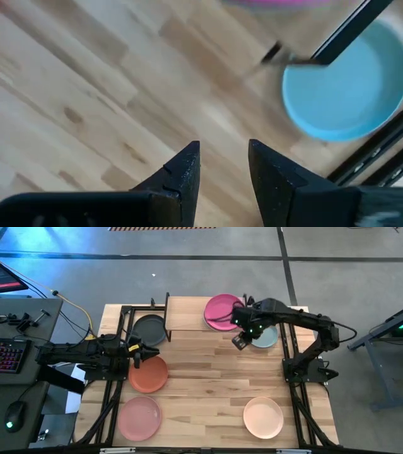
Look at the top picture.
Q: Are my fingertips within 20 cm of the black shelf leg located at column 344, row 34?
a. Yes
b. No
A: a.
